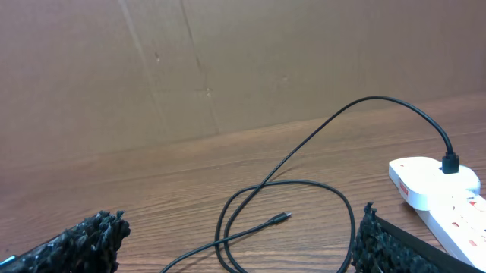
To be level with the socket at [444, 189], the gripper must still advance 0.142 m.
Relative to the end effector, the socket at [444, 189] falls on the right.
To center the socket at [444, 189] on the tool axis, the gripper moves 0.216 m to the right and 0.089 m down.
